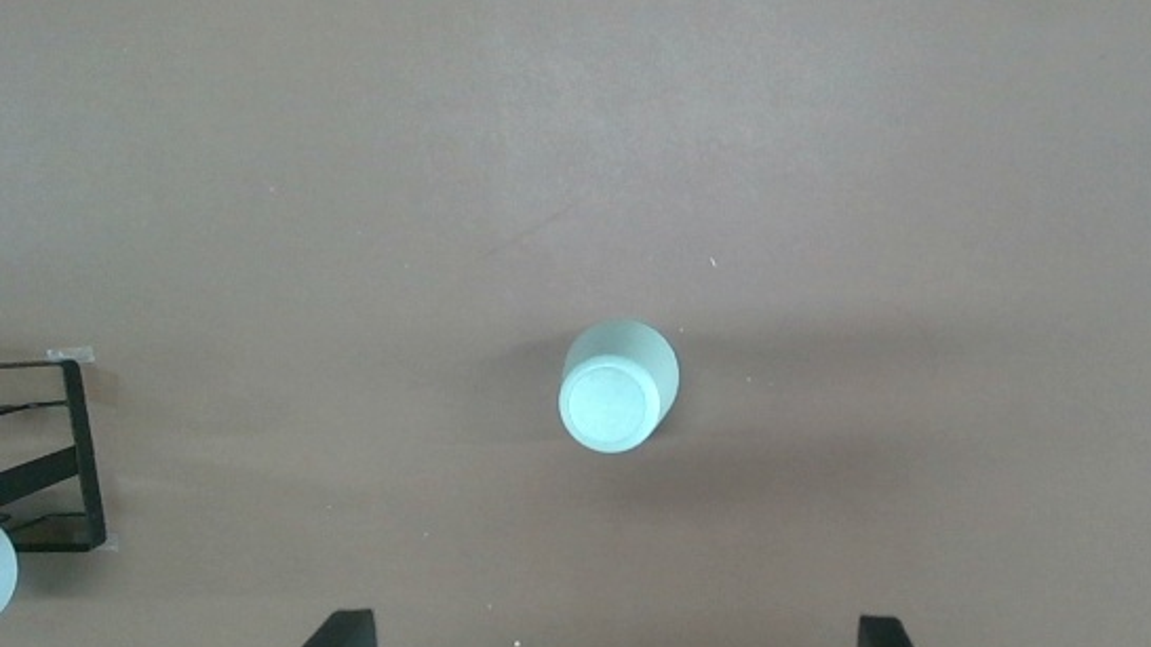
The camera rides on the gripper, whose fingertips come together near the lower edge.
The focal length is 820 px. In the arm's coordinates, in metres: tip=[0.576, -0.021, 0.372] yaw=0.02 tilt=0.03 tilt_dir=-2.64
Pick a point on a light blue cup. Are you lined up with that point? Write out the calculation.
Light blue cup: pixel (620, 371)
Spot straight below the gripper: (670, 361)
Offset right in the picture ≈ -0.026 m
Offset up in the picture ≈ 0.005 m
Picture right, in the arm's axes = (cos(yaw), sin(yaw)) = (cos(0.02), sin(0.02)) = (1.000, 0.020)
Picture up, in the arm's axes = (-sin(yaw), cos(yaw)) = (-0.020, 1.000)
Move = offset right · picture right + offset up · picture up = -0.026 · (1.000, 0.020) + 0.005 · (-0.020, 1.000) = (-0.026, 0.004) m
Target = tip + move = (0.576, -0.021) + (-0.026, 0.004) = (0.550, -0.017) m
Distance to move = √((-0.026)² + 0.004²) = 0.026 m
Lined up (within 0.02 m)? 0.026 ≥ 0.02, so no
